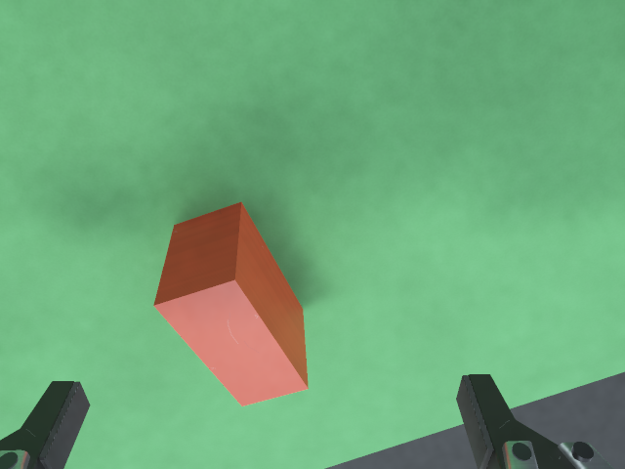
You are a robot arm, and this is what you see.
Please tell me whether the spot at (305,357) or the block at (233,306) is farther from the camera.
=> the spot at (305,357)
What's the distance to the spot at (20,113) from the camera position in cm?
=> 14.4 cm
Does the spot at (199,130) or the spot at (22,347) sit farther from the camera?
=> the spot at (22,347)
